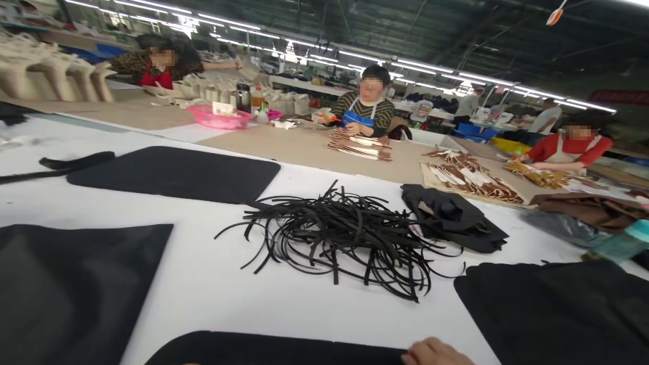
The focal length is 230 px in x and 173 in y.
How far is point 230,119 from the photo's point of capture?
1.194m

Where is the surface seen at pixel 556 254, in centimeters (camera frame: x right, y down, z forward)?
(71.6, 29.5, 58.7)

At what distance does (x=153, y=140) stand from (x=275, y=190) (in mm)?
566

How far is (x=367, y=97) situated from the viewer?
1424mm

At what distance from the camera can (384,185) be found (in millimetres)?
840

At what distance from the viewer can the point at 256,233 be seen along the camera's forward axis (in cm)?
51.8

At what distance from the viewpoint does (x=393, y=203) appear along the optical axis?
2.359 ft

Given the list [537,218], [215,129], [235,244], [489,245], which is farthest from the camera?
[215,129]

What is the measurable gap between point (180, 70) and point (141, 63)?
0.228 meters

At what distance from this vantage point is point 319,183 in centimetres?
76.9

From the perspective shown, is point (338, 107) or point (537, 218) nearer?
point (537, 218)

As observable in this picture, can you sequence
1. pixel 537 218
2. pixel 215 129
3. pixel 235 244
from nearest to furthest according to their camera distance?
pixel 235 244, pixel 537 218, pixel 215 129

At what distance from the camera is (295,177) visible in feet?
2.605

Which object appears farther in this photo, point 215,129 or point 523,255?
point 215,129

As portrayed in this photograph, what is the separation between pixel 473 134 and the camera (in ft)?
14.837

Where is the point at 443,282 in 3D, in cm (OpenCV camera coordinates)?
(25.3, 28.2, 43.8)

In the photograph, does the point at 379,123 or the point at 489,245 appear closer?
the point at 489,245

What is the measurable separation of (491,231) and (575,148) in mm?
1677

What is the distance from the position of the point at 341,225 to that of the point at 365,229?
0.181 feet

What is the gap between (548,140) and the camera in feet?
5.272

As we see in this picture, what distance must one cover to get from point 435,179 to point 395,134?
1.279 m

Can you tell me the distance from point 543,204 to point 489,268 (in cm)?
47.0

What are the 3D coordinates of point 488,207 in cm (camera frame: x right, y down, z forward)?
(66.3, 13.2, 81.6)
